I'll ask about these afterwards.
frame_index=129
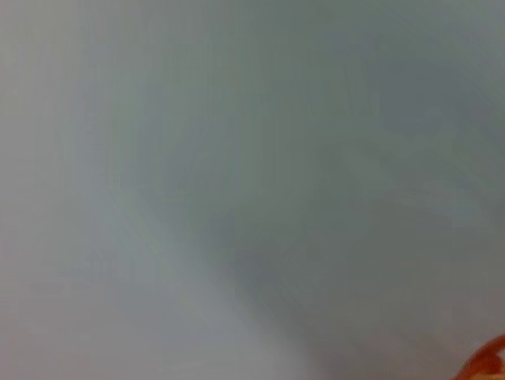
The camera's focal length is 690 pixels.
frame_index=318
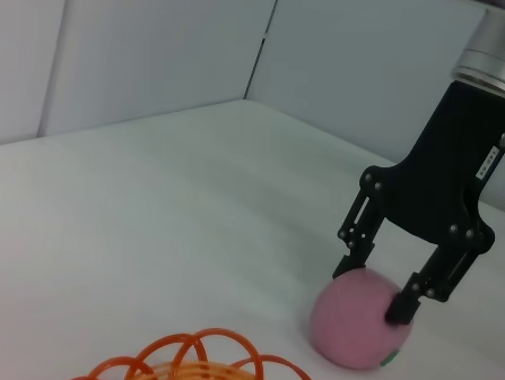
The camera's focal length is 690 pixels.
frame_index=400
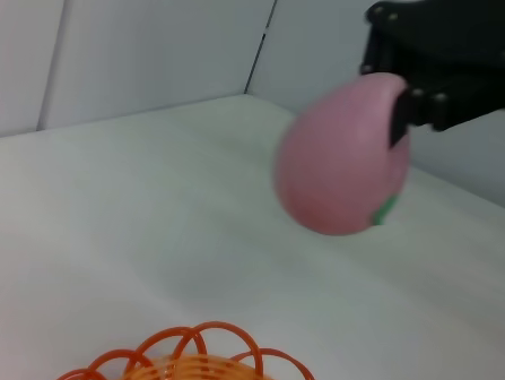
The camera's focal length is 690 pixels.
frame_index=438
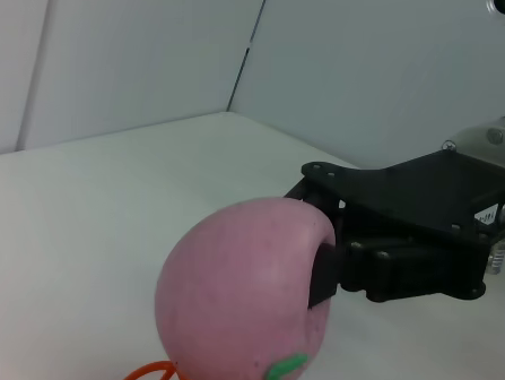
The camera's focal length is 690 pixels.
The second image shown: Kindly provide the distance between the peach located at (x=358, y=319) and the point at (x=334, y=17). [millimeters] 509 millimetres
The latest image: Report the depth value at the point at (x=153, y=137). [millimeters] 706 millimetres
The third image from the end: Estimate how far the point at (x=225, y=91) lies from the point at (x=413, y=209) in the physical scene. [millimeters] 478 millimetres
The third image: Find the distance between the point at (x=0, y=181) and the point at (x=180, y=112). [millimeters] 289 millimetres
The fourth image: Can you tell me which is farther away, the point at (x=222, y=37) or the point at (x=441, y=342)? The point at (x=222, y=37)
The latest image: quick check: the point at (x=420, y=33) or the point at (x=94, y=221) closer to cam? The point at (x=94, y=221)
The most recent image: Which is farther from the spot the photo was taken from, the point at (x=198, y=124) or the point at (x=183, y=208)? The point at (x=198, y=124)
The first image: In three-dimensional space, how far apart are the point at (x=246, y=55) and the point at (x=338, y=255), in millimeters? 94 millimetres
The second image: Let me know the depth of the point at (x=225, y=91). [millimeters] 825 millimetres
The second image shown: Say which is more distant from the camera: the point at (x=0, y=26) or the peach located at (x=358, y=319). The point at (x=0, y=26)
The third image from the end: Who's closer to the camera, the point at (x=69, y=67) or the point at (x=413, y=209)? The point at (x=413, y=209)
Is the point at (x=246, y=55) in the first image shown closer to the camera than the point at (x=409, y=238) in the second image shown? Yes
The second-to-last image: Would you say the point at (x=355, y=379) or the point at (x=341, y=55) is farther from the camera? The point at (x=341, y=55)
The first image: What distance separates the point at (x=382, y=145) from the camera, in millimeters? 289 millimetres
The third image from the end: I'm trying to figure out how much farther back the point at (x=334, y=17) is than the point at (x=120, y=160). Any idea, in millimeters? 233 millimetres
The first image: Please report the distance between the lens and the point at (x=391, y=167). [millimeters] 287 millimetres
